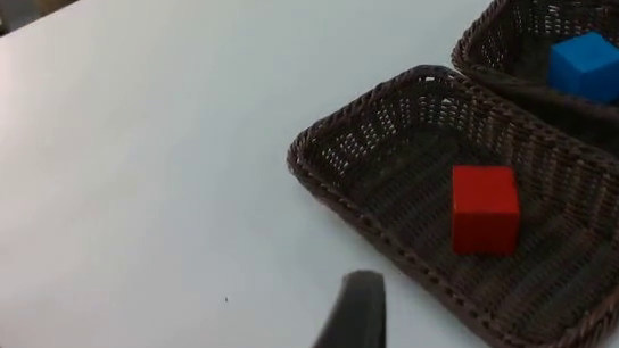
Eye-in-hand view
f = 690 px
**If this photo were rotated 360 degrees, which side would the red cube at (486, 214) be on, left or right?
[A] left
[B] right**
B

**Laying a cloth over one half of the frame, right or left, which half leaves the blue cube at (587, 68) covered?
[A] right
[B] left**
A

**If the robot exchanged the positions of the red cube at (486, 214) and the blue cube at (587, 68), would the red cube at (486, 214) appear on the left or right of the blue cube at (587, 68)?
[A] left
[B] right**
B

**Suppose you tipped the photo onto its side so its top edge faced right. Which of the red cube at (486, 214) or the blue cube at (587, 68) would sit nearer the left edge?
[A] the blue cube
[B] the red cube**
B

